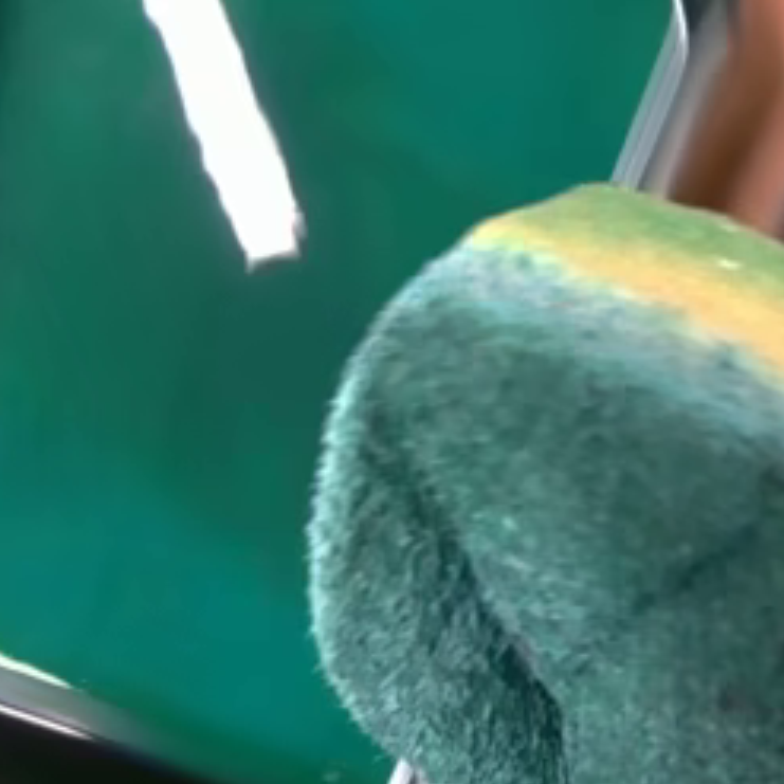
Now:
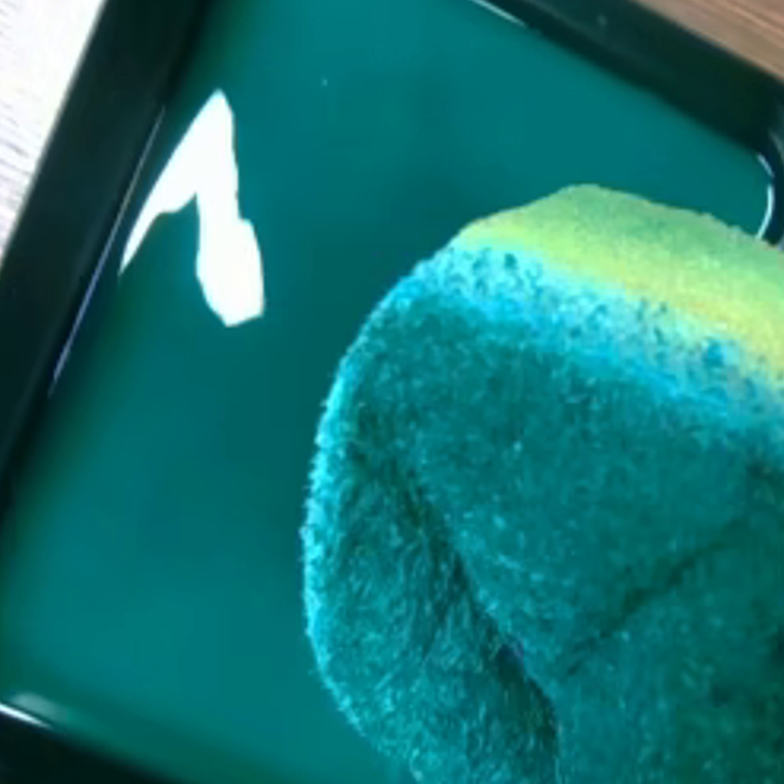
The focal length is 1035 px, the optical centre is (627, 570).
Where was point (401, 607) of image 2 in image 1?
moved
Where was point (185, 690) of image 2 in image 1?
[88, 640]
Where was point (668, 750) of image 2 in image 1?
moved
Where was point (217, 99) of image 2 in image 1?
out of view
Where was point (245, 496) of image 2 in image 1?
[125, 424]
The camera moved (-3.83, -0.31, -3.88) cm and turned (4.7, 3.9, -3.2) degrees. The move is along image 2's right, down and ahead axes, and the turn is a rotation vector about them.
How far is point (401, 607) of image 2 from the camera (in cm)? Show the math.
Match in image 1: it moved, so can't triangulate
Estimated depth ≈ 7.8 cm
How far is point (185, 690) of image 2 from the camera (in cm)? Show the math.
Match in image 1: (88, 640)
Lens distortion: small
With the camera's turn undone = (88, 640) rotated by (-4.7, -3.9, 3.2) degrees = (-16, 697)
Parallax in x = -16 − 185 = -201 px
Pixels from centre = -16 − 627 = -643 px
Depth = (focal length × move right − pixels from centre × move ahead) ÷ parallax = (1035 × (-3.83) − (-643) × (-3.88)) ÷ (-201) = (-3964.05 − 2494.84) ÷ (-201) = -6458.89 ÷ (-201) = 32.1 cm
